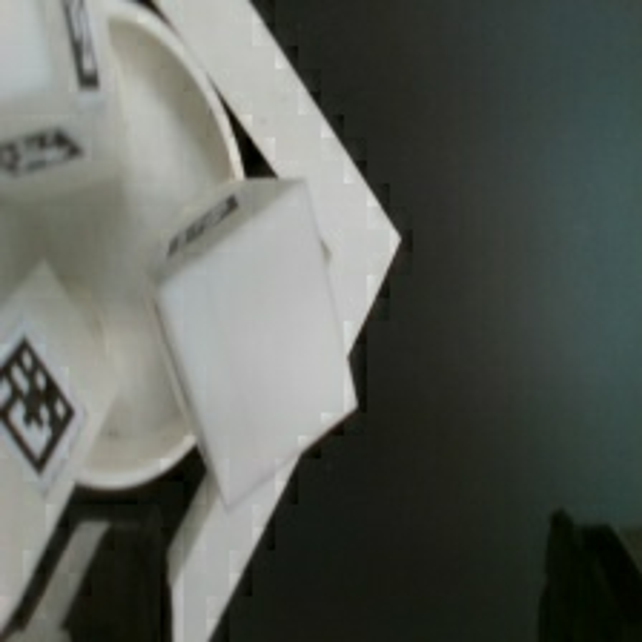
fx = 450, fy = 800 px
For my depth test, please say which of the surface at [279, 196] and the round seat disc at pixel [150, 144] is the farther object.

the round seat disc at pixel [150, 144]

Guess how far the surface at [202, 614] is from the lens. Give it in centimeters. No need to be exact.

19 centimeters

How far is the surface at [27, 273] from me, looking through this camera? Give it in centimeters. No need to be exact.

17 centimeters

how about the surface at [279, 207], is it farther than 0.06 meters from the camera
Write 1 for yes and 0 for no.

1

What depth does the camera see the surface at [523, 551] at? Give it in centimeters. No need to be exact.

25 centimeters

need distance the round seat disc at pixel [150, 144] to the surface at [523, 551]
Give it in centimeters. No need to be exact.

22 centimeters

